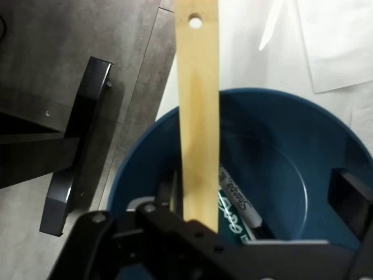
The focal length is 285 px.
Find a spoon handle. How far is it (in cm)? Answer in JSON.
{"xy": [199, 117], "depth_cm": 15.8}
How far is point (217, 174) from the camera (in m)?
0.162
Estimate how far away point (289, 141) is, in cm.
21.3
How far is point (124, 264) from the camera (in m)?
0.114
